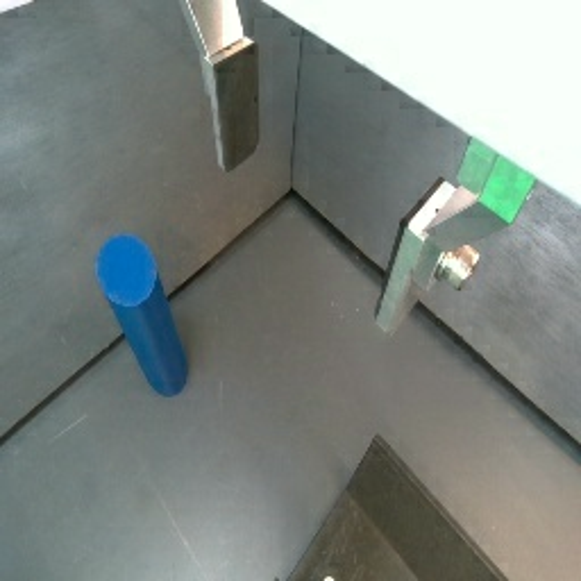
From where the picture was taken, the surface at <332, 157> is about 37.4 cm away.
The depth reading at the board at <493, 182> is 8.9 cm.
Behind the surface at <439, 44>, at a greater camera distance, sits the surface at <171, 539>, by 18.3 cm.
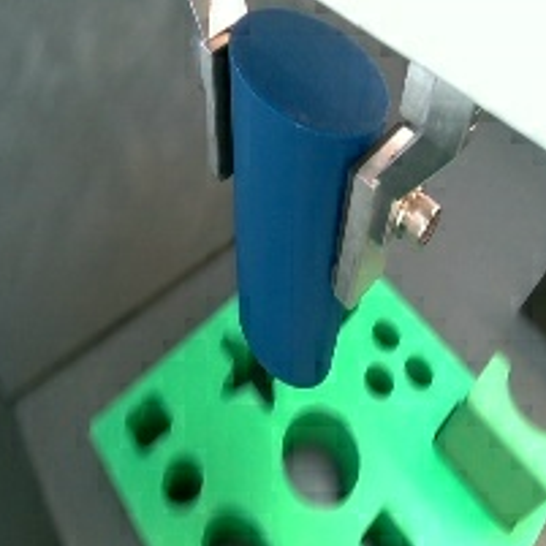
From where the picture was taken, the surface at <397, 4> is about 7.8 cm away.
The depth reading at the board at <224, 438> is 28.3 cm.
